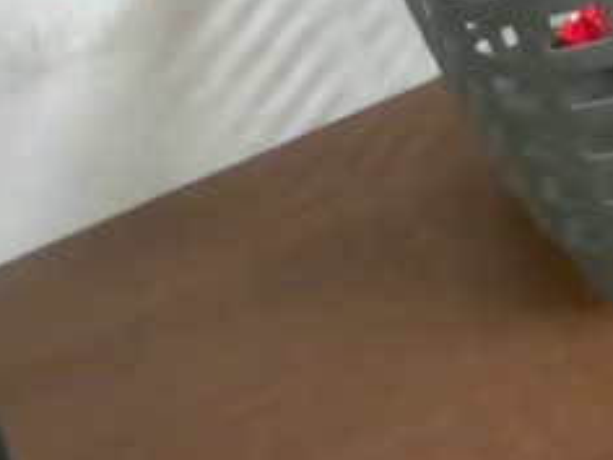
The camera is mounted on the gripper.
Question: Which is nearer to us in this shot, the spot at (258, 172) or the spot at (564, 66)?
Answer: Weighing the spot at (258, 172) against the spot at (564, 66) for camera distance, the nearer is the spot at (564, 66).

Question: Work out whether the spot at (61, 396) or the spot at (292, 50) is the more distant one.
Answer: From the camera's viewpoint, the farther of the spot at (61, 396) and the spot at (292, 50) is the spot at (292, 50).

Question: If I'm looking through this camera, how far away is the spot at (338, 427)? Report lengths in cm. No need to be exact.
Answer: In camera coordinates, the spot at (338, 427) has a depth of 37 cm.

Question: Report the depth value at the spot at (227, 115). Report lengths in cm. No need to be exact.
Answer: The z-distance from the camera to the spot at (227, 115) is 62 cm.

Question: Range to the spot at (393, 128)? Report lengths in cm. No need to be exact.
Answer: Measured from the camera, the spot at (393, 128) is 58 cm away.

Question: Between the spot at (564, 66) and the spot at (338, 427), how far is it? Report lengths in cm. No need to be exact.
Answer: Measured point to point, the spot at (338, 427) and the spot at (564, 66) are 19 cm apart.

